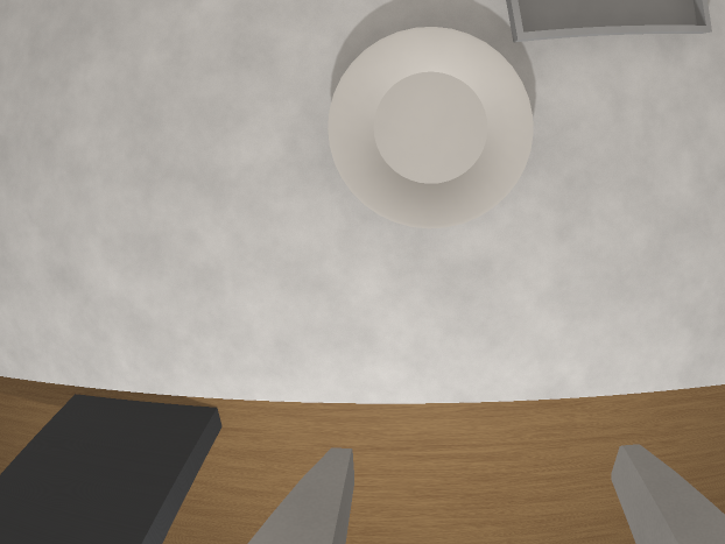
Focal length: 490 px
> I need to line up with the spot at pixel [434, 211]. How far sideways?
8 millimeters left
> Is the plate at [430, 127] positioned less than 200 millimeters from the arm's fingertips?
No
> how far the spot at pixel [219, 299] from gripper fingers
Roughly 385 millimeters
